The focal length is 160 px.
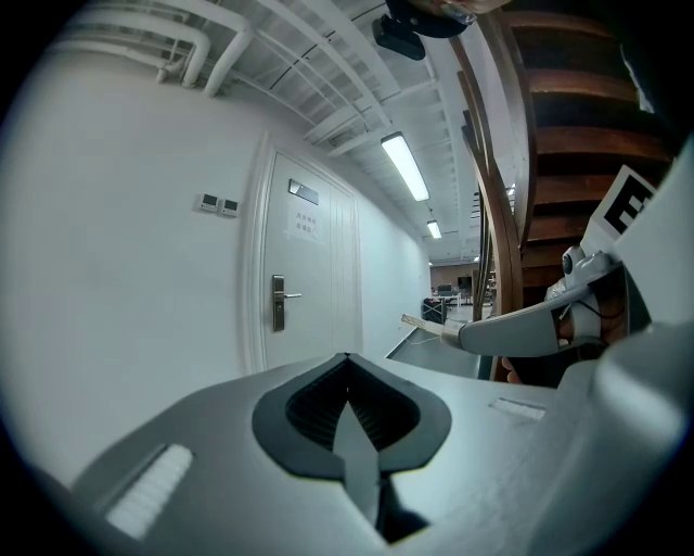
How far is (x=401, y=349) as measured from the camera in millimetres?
2383

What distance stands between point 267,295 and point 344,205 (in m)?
1.072

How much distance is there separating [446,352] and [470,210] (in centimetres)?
230.6

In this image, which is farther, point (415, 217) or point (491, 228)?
point (415, 217)

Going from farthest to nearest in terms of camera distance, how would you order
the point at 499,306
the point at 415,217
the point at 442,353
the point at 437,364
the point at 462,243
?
the point at 462,243
the point at 415,217
the point at 442,353
the point at 437,364
the point at 499,306

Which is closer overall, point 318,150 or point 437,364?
point 318,150

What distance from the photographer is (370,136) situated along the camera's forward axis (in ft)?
3.518

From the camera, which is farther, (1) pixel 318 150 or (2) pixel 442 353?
(2) pixel 442 353

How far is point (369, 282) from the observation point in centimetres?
173.7

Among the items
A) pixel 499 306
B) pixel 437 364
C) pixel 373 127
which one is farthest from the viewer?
pixel 437 364

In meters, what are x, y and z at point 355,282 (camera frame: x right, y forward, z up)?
(0.073, 1.532, -0.075)

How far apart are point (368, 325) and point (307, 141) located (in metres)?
1.808

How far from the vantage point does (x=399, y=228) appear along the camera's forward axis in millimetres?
2711

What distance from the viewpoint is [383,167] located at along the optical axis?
1.791 meters

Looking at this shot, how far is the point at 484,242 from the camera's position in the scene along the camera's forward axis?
1.407m

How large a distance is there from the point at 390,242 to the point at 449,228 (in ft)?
8.054

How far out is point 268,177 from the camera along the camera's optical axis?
864 mm

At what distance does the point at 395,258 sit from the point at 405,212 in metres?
1.176

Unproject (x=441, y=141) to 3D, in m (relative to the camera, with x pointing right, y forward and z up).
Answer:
(0.976, 1.278, 1.377)

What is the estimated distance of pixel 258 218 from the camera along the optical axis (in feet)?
2.697

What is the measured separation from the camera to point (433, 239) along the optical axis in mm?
3955

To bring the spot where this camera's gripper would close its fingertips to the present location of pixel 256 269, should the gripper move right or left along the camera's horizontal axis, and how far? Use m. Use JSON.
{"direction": "left", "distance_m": 0.491}

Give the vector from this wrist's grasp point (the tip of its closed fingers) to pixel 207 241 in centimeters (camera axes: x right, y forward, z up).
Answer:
(-64.9, 50.3, 20.6)

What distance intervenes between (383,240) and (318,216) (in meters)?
1.140

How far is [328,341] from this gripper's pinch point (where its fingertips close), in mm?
1197

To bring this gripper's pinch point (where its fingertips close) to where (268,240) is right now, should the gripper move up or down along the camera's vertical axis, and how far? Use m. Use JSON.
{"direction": "up", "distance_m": 0.251}

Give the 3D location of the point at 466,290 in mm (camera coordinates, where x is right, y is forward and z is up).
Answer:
(3313, 3959, -433)
